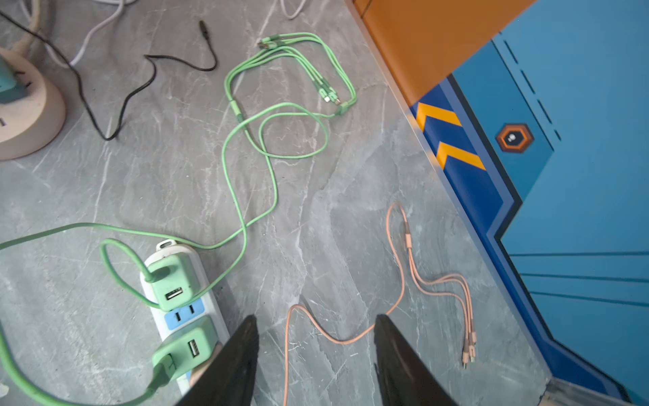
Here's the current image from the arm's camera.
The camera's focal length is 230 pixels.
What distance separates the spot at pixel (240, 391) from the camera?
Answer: 2.9 in
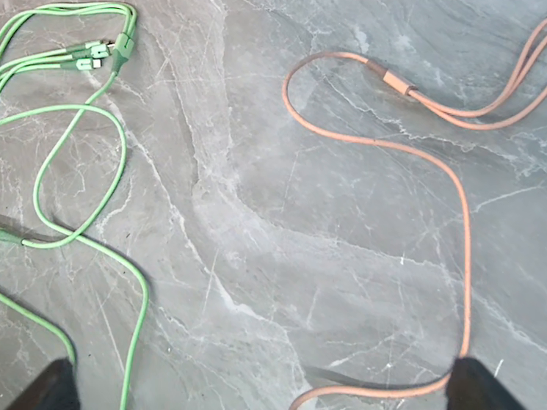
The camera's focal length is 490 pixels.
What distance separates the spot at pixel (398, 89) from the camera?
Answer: 13.3 in
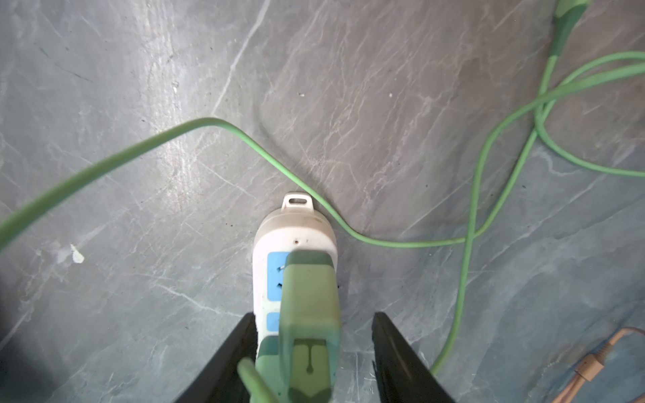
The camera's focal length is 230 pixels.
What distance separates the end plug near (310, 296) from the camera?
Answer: 4.1 in
